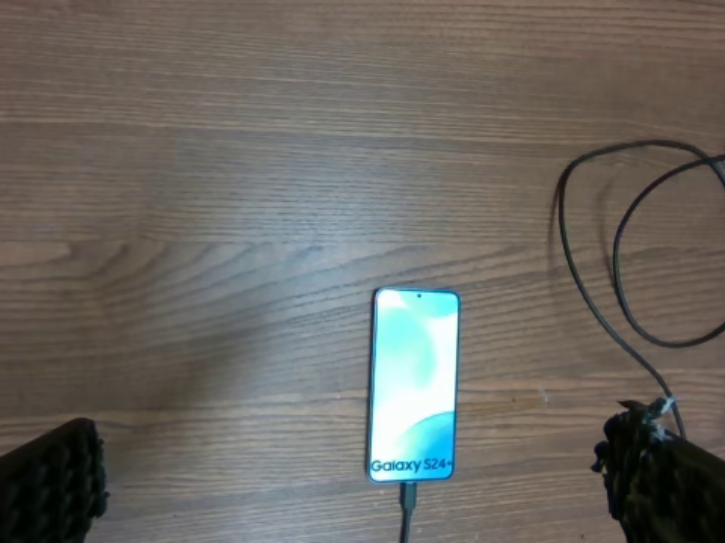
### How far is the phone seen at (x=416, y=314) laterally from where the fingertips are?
Right by 6.2 cm

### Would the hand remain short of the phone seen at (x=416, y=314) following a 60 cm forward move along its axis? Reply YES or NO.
NO

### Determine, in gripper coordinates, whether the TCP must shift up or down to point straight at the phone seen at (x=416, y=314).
Down

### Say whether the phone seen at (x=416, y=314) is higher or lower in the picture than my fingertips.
Higher

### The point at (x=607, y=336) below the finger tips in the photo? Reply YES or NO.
NO

